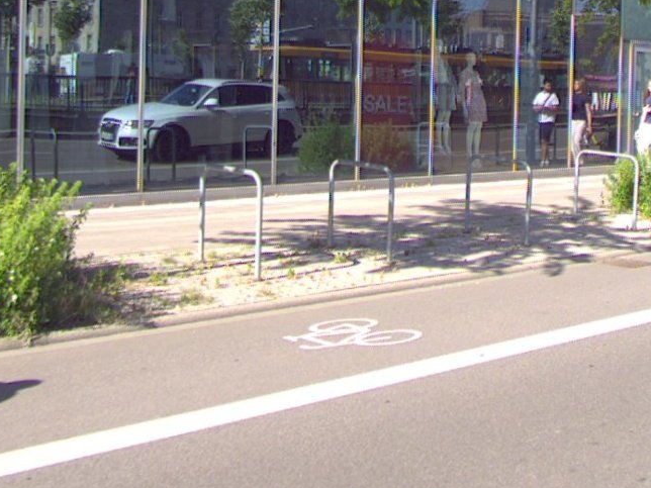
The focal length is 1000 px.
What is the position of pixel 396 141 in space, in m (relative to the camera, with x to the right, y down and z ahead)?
(1.32, -1.81, 18.39)

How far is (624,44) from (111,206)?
1067 centimetres

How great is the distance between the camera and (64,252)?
312 inches

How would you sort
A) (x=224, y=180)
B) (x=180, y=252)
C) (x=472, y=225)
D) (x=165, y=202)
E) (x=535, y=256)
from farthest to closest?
(x=224, y=180)
(x=165, y=202)
(x=472, y=225)
(x=535, y=256)
(x=180, y=252)

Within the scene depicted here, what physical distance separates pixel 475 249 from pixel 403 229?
1.13 m

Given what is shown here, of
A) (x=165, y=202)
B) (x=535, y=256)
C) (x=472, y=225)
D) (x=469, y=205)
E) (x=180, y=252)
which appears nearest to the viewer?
(x=180, y=252)

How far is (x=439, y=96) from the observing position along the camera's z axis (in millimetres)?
15880

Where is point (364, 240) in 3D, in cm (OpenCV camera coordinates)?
(39, -4, 1006)

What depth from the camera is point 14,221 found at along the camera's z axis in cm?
653

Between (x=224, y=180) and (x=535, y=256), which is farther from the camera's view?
(x=224, y=180)

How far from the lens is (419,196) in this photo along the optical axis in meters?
13.4

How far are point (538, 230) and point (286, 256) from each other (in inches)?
131

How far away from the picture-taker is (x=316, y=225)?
10881 mm

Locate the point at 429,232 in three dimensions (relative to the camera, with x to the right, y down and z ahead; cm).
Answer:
(110, -12, 1076)

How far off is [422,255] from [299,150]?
31.8ft

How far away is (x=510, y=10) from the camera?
16.1 m

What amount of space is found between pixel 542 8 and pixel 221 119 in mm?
7462

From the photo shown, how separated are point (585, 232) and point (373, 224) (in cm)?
235

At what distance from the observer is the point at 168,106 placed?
2037cm

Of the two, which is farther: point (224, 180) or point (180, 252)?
point (224, 180)

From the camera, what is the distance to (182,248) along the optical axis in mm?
9447

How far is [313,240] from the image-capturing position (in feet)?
32.5

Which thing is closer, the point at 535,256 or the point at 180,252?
the point at 180,252
